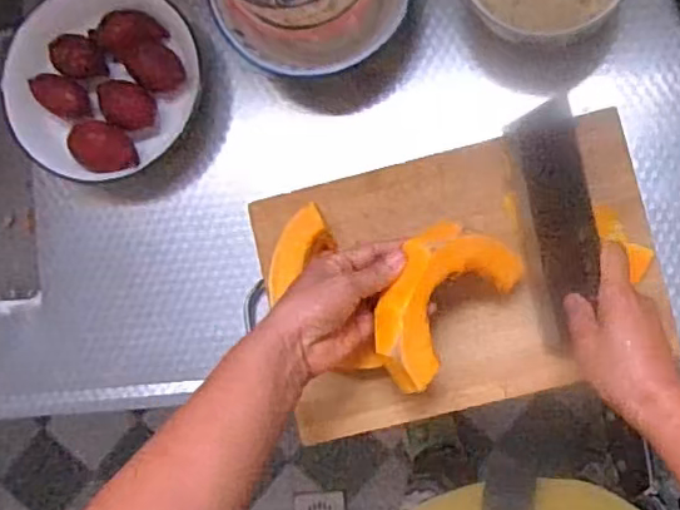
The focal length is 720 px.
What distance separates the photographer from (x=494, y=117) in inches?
26.13

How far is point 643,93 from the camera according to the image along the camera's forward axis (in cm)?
61.1

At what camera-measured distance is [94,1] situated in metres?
0.700

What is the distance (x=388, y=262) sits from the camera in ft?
1.807

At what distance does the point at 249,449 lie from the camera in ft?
1.497

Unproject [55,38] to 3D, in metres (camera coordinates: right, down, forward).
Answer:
(-0.248, -0.191, 0.700)

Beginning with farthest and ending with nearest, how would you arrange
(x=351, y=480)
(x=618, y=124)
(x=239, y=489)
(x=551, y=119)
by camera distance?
1. (x=351, y=480)
2. (x=618, y=124)
3. (x=551, y=119)
4. (x=239, y=489)

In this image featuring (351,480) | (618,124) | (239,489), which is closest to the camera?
(239,489)

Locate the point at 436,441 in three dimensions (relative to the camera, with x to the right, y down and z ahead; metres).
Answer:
(0.178, 0.342, 1.296)

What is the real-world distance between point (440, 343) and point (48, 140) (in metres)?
0.399

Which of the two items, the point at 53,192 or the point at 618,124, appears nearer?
the point at 618,124

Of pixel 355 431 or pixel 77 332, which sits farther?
pixel 77 332

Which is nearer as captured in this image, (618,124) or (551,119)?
(551,119)

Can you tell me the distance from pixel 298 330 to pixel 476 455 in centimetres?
91.0

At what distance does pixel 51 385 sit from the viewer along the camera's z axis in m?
0.711

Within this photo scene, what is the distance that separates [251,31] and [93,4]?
6.15 inches

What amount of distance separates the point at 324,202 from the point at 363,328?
0.134 metres

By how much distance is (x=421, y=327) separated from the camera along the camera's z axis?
1.759 ft

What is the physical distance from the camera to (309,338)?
0.505 m

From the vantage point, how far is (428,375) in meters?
0.541

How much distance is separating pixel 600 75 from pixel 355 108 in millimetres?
226

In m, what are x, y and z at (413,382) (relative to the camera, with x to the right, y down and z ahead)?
(0.057, 0.096, 0.538)

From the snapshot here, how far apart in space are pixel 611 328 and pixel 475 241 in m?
0.122
